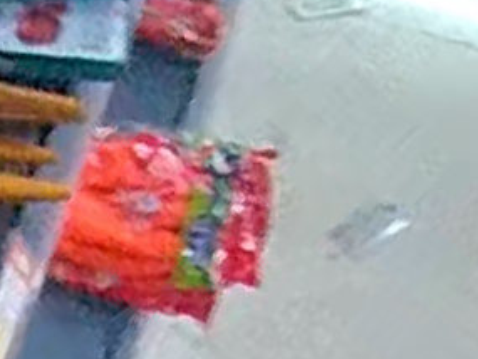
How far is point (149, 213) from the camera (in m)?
1.049
